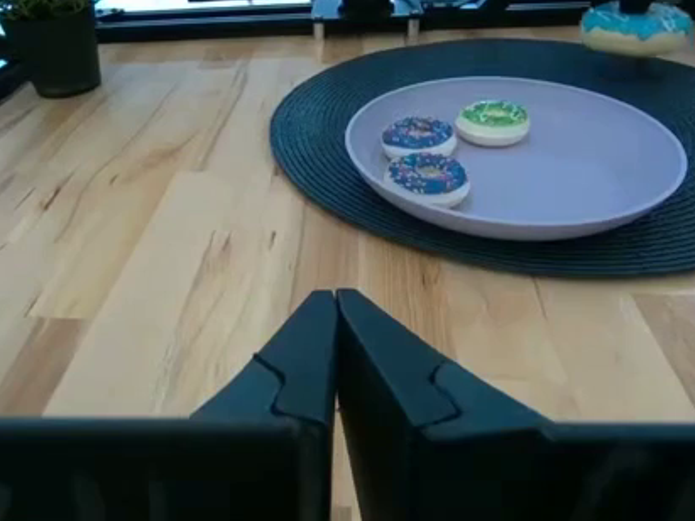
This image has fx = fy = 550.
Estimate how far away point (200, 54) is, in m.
0.62
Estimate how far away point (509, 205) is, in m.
0.32
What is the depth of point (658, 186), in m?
0.30
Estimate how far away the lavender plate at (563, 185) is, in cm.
31.2
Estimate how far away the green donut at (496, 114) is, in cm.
37.0
